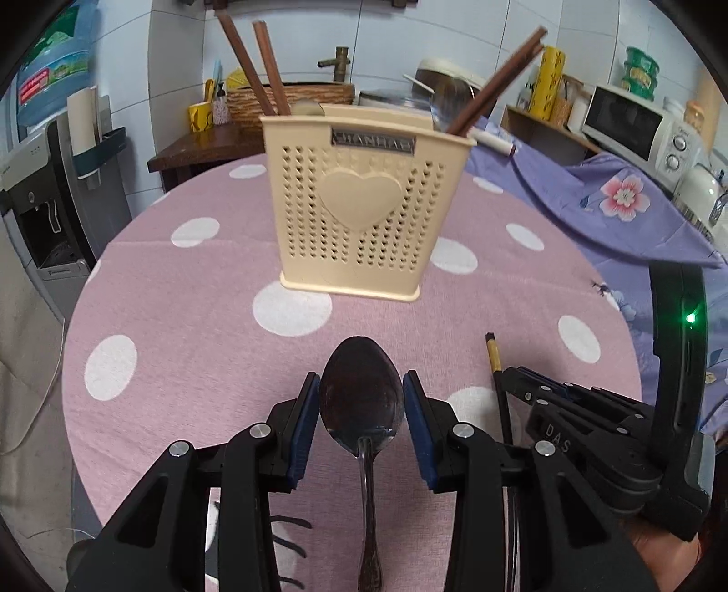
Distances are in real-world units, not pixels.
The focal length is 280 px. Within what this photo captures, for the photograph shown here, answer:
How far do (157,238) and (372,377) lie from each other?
35.3cm

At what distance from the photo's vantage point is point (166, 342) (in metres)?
0.200

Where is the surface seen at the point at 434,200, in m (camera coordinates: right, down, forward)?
(0.050, -0.075, 0.183)

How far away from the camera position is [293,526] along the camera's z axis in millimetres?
127

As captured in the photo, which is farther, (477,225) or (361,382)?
(477,225)

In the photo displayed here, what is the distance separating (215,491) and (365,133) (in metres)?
0.247

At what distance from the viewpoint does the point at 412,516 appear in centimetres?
13.9

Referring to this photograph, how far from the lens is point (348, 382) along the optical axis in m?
0.119

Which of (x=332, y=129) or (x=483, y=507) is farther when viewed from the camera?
(x=332, y=129)

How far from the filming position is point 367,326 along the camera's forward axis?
0.782 ft

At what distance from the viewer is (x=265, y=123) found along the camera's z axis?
14.4 cm

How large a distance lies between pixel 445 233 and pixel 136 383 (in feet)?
1.277

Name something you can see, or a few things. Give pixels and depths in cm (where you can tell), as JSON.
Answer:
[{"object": "beige perforated utensil holder", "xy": [369, 219], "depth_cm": 20.0}, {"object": "water dispenser", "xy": [32, 190]}, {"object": "pink dotted tablecloth", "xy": [183, 296], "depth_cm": 23.6}, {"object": "metal spoon", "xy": [362, 401], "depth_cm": 11.5}, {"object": "microwave", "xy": [637, 123]}, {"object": "purple flowered cloth", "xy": [614, 199]}]

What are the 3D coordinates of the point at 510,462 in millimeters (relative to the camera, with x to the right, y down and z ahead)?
(44, 46, 65)

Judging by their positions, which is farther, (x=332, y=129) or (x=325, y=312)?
(x=325, y=312)

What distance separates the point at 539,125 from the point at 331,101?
3.309ft

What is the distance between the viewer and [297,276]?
0.827 feet

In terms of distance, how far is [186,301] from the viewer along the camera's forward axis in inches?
9.14
